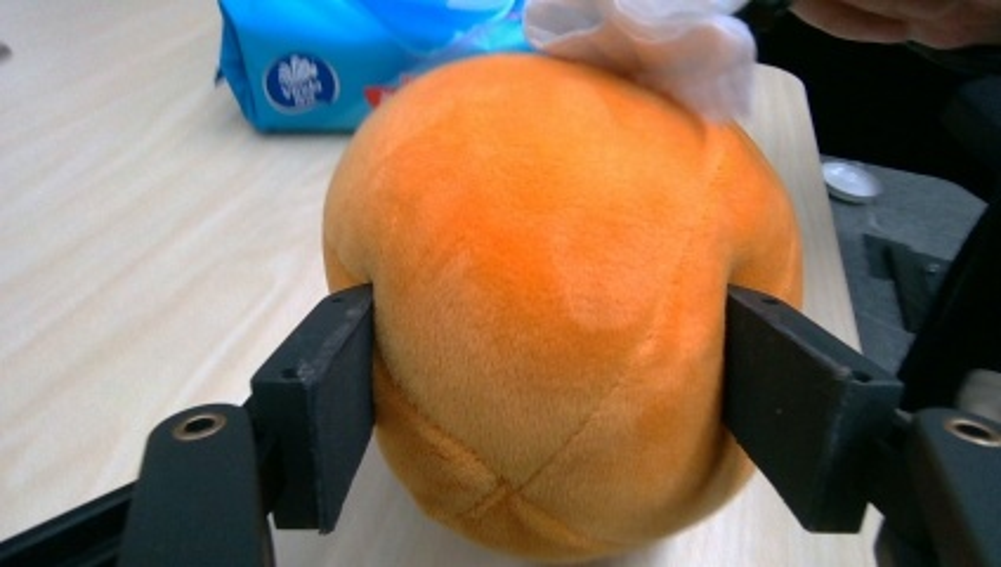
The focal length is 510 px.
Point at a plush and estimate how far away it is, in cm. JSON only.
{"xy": [553, 213], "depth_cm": 7.7}
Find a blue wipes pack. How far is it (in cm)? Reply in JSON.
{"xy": [317, 55], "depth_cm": 24.7}
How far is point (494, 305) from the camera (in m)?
0.075
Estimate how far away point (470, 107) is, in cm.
8.9
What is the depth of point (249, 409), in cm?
6.8
